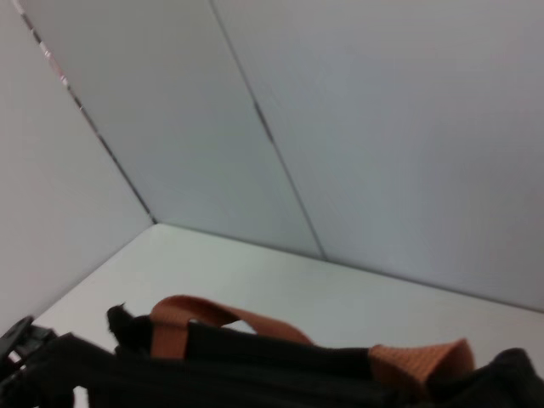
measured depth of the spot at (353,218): 23in
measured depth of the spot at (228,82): 23in
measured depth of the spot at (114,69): 28in
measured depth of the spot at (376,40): 16in
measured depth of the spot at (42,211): 33in
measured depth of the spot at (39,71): 31in
